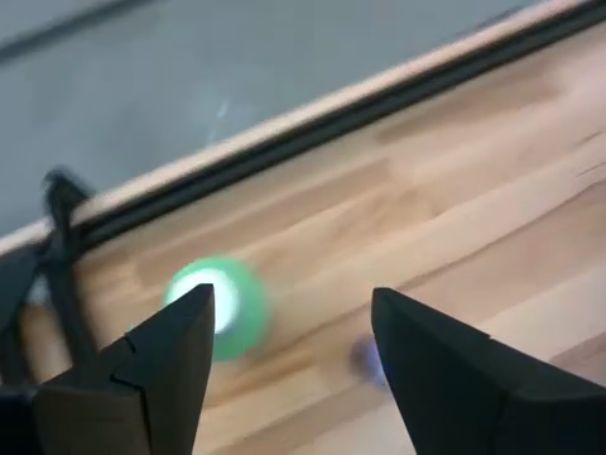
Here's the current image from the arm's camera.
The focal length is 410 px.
Q: Are my finger tips less than 40 cm off from the black frame rail near (3, 278)?
A: yes
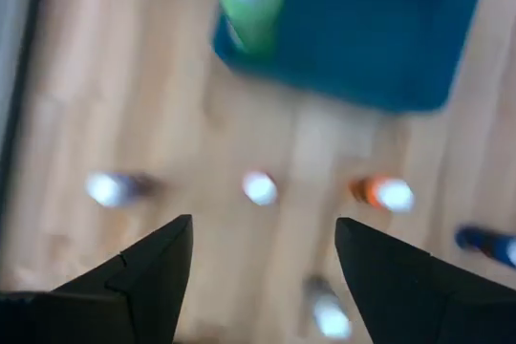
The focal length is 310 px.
Q: Are my finger tips less than 9 cm off from the light-green bottle?
A: no
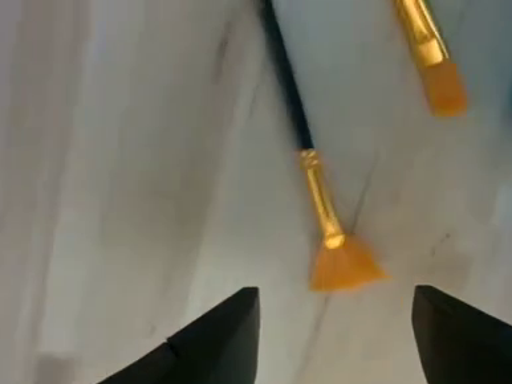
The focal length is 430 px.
Q: Are my finger tips less than 3 cm off from the gold ferrule near (309, 158)?
A: no
